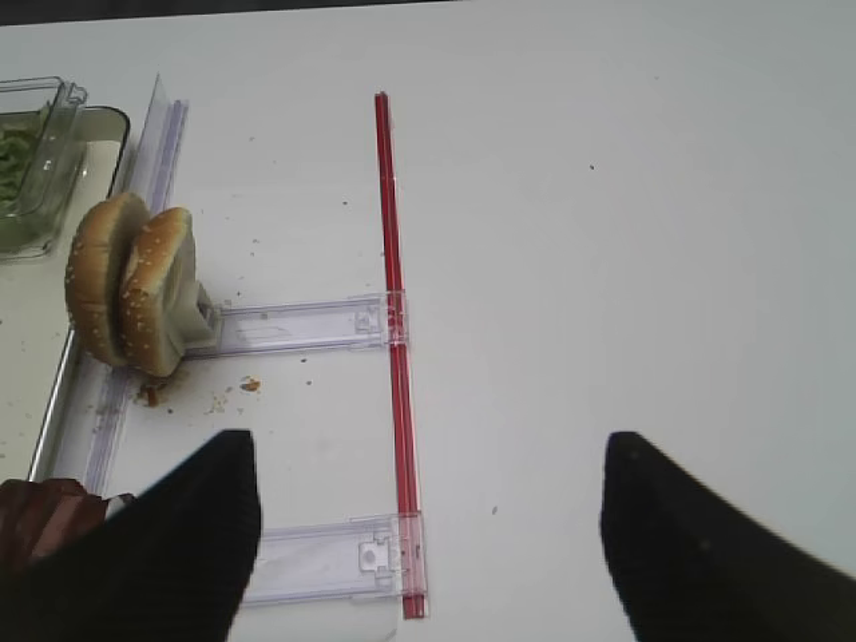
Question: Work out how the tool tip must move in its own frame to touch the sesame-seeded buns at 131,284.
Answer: Left: 0.127m; down: 0.023m; forward: 0.166m.

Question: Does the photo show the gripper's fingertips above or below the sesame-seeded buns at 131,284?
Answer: Below.

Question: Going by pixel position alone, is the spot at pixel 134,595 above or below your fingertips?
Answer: Below.

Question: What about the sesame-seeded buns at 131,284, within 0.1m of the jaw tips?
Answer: No.

